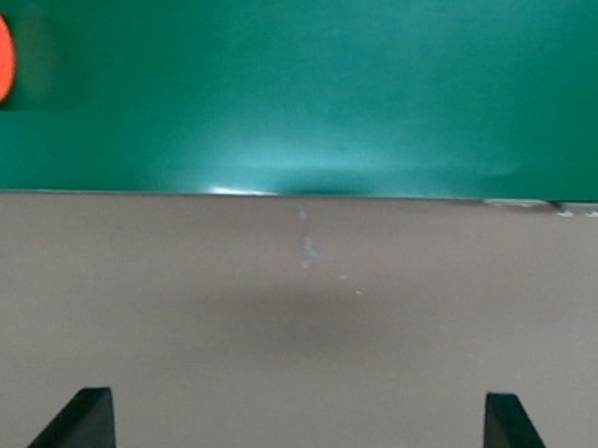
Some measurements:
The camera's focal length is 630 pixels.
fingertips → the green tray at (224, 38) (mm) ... 197
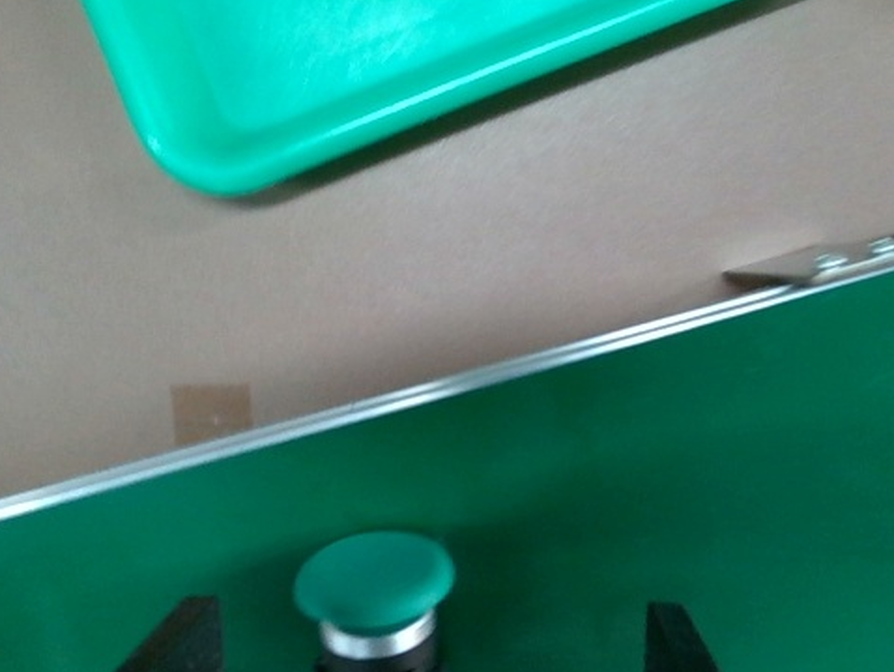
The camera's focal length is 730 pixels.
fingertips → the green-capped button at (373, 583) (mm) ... 27
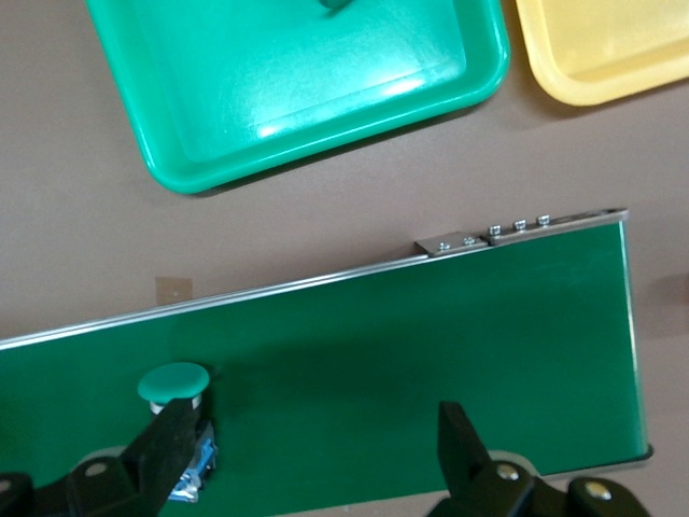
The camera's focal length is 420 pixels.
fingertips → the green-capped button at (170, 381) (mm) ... 127
